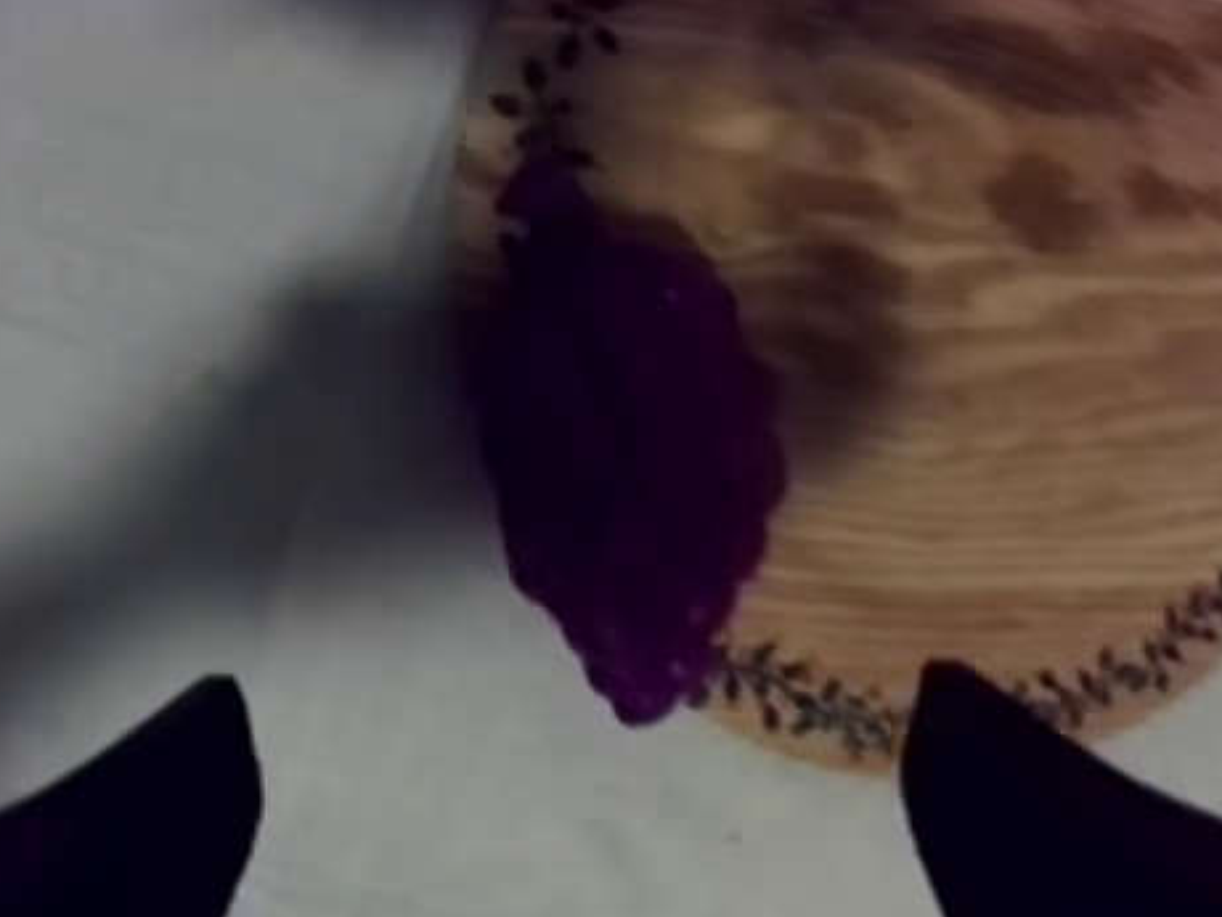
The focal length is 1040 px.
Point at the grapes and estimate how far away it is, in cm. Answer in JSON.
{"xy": [632, 475], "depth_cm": 20.7}
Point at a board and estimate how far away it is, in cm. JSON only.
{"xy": [1080, 316], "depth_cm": 26.5}
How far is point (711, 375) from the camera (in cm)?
20.6
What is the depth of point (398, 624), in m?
0.261
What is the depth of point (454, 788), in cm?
27.7
